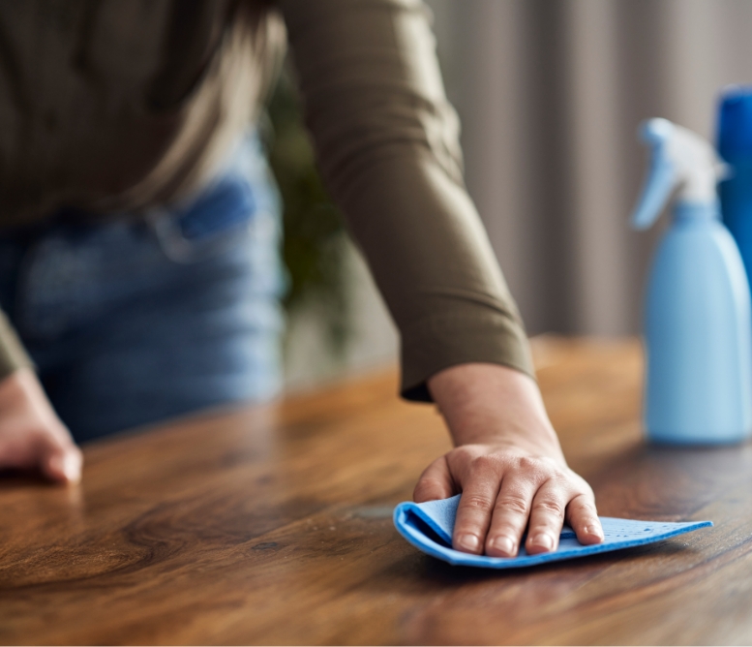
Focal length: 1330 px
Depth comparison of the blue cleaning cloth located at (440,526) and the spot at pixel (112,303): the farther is the spot at pixel (112,303).
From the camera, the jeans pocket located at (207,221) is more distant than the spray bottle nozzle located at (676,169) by 25 centimeters.
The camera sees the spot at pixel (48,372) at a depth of 123 centimeters.
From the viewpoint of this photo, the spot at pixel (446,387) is 85 centimeters away.
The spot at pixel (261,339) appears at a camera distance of 131 centimeters.
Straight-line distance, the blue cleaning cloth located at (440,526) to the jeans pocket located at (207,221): 59 centimeters.
